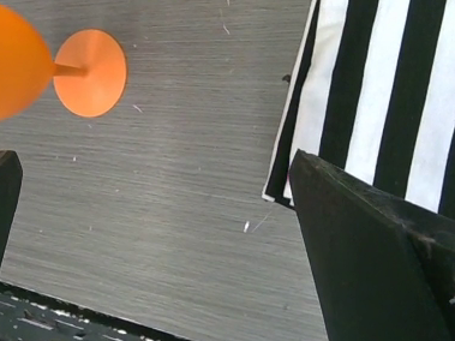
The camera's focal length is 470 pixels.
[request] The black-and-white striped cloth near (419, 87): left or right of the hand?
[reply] right
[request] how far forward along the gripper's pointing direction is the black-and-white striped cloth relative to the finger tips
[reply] roughly 11 centimeters
